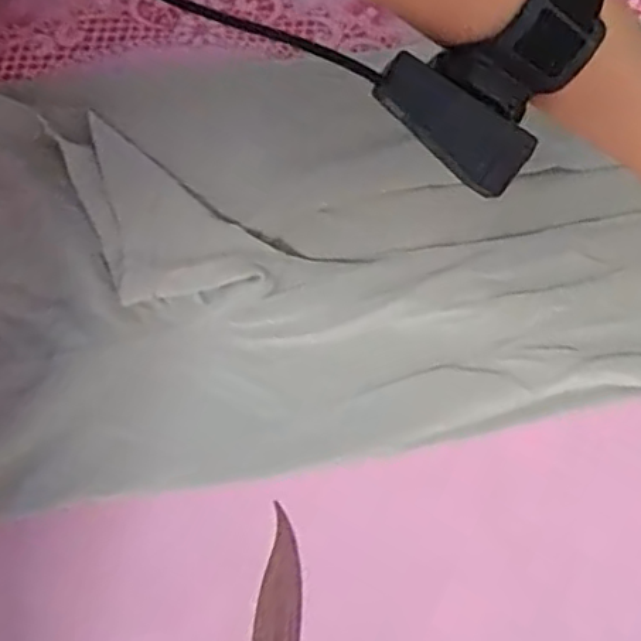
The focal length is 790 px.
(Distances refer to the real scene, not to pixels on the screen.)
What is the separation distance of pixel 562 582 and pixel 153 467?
0.726 feet

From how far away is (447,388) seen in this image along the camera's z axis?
0.425 meters

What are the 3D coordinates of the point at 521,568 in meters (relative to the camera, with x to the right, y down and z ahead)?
(0.106, 0.129, 0.416)

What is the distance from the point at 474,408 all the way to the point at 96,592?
214 mm

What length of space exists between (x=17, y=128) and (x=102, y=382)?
0.161 meters

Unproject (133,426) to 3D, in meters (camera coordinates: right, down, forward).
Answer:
(-0.097, 0.055, 0.440)

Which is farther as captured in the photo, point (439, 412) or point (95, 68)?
point (95, 68)

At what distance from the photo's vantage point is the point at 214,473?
0.432 meters

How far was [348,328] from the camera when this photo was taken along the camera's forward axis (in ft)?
1.436

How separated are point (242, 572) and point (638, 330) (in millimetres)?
245

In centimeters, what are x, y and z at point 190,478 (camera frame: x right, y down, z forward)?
(-6.6, 8.1, 43.2)

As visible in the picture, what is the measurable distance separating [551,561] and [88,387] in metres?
0.262

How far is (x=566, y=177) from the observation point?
17.45 inches

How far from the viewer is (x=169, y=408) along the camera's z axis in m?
0.441

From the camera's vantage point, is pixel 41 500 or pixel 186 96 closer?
pixel 41 500

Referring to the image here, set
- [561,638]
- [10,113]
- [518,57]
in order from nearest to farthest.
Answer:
[518,57], [561,638], [10,113]

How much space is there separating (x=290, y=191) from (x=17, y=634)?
268 mm

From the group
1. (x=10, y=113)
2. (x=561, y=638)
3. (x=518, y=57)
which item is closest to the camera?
(x=518, y=57)

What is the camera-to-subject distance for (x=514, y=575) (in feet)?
1.362

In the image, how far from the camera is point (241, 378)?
440mm

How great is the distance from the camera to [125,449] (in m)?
0.437

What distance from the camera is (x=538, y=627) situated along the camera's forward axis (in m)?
0.406

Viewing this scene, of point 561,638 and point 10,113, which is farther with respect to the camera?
point 10,113
